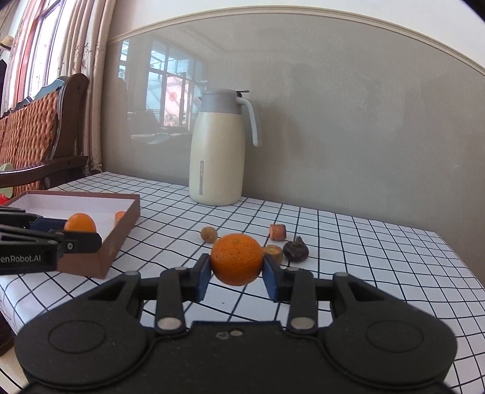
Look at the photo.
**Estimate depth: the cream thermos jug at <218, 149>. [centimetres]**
48.9 cm

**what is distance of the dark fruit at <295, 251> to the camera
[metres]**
0.331 m

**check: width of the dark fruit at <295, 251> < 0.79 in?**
no

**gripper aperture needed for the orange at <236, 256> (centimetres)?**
3.1 cm

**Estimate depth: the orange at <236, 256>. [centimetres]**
12.9 cm

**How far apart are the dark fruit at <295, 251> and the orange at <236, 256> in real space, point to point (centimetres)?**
22.4 cm

